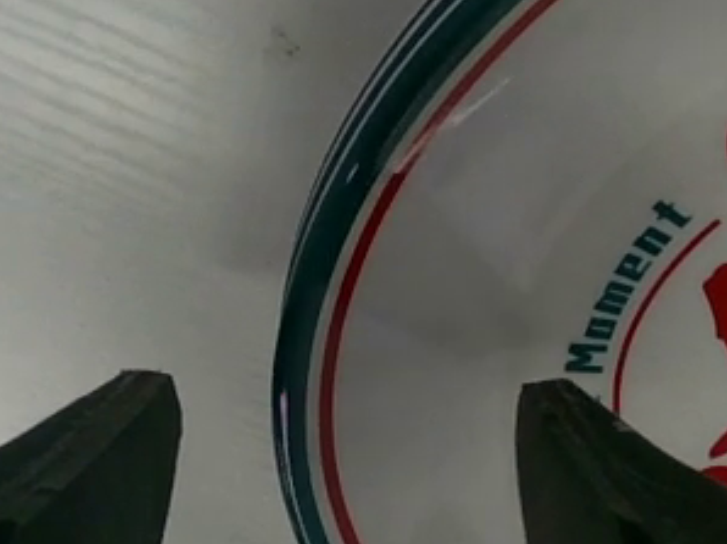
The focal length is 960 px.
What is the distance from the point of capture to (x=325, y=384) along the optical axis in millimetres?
140

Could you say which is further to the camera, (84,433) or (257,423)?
(257,423)

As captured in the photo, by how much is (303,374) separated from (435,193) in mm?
32

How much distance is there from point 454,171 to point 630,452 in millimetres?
43

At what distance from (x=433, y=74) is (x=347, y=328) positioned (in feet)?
0.134

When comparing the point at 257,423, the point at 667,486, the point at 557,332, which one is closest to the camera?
the point at 667,486

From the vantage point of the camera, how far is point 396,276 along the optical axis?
5.30 inches

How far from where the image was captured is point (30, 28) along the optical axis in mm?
145

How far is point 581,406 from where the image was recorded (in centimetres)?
12.4

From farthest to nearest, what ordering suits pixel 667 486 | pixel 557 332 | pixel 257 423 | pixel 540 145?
pixel 257 423 > pixel 557 332 > pixel 540 145 > pixel 667 486

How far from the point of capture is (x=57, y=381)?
18.2 cm

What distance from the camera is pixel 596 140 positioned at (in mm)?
128

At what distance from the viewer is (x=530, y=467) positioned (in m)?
0.138

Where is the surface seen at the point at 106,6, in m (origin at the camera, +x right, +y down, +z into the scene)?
(-0.038, -0.040, 0.143)

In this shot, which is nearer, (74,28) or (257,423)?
(74,28)

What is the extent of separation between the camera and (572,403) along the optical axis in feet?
0.411

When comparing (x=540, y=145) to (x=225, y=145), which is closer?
(x=540, y=145)

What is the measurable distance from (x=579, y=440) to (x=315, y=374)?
0.139 ft

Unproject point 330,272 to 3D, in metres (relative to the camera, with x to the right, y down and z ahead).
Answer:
(-0.004, 0.000, 0.127)

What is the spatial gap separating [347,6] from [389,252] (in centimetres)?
3.8

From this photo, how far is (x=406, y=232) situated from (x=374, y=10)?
0.116 feet

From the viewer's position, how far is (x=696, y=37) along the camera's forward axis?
119 mm

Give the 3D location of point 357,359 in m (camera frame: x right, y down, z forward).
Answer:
(-0.001, 0.013, 0.140)
